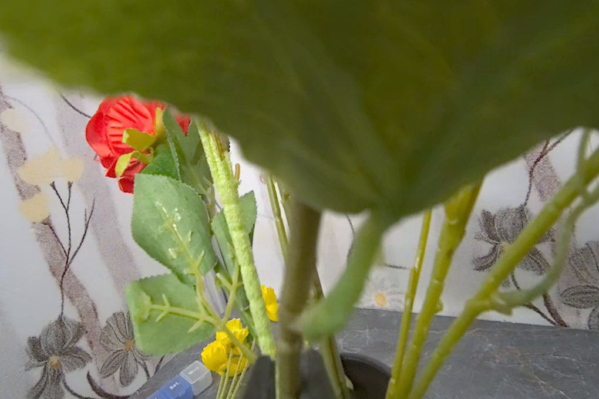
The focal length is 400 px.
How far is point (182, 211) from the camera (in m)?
0.198
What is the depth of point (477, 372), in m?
0.442
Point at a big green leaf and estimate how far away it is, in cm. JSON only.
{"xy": [172, 323], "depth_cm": 18.0}
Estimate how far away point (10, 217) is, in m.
0.540
